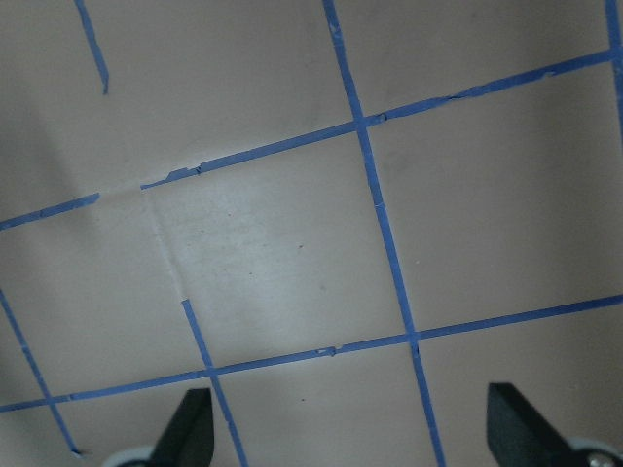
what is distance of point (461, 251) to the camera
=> around 47.4 cm
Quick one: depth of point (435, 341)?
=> around 50.5 cm
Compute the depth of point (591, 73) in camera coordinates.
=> around 41.2 cm
